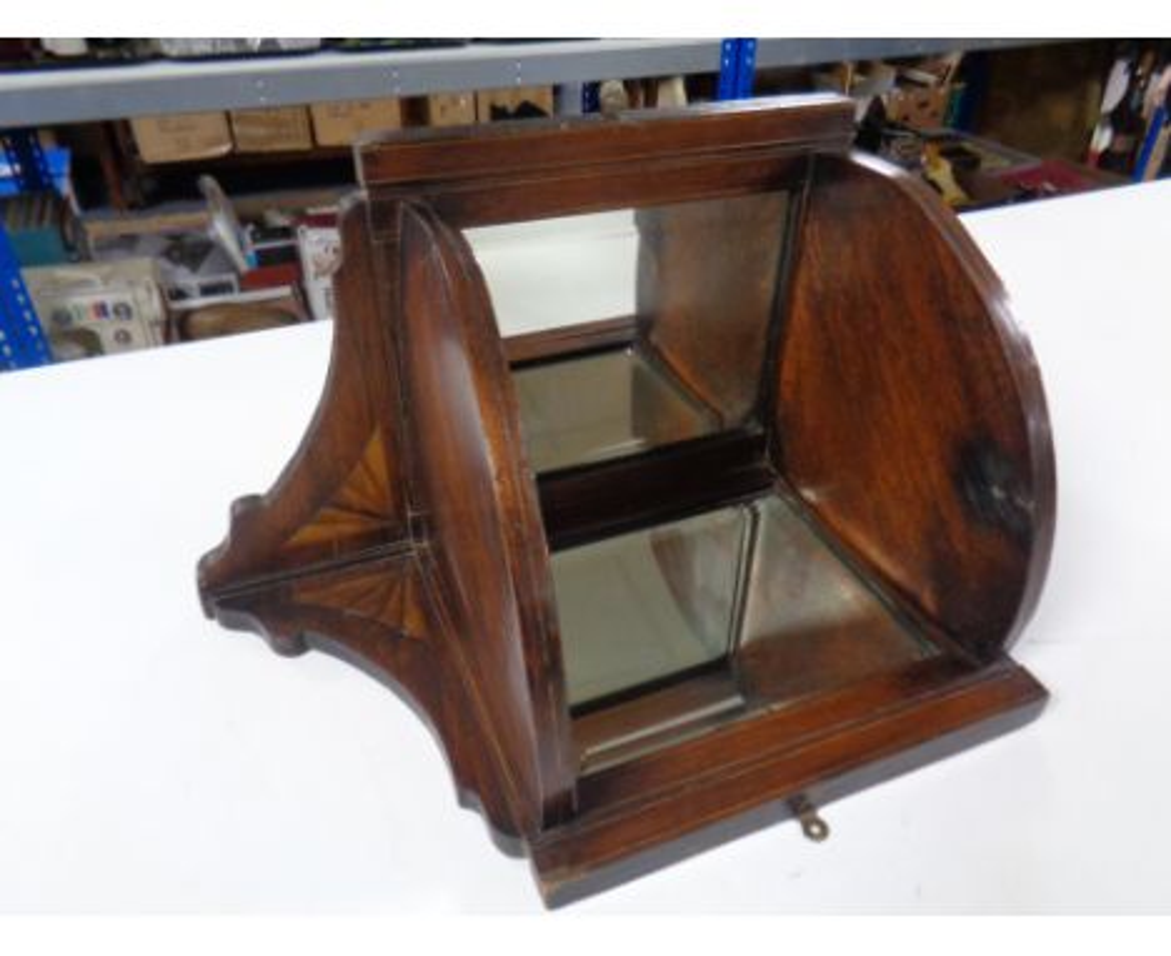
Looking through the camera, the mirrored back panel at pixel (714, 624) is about 0.792 meters away.
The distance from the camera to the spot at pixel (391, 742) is 0.733 meters.
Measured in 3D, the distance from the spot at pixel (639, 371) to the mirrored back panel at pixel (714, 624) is 0.163 meters.
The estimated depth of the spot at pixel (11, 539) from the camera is 0.871 meters.
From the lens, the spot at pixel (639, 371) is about 0.830 meters away.
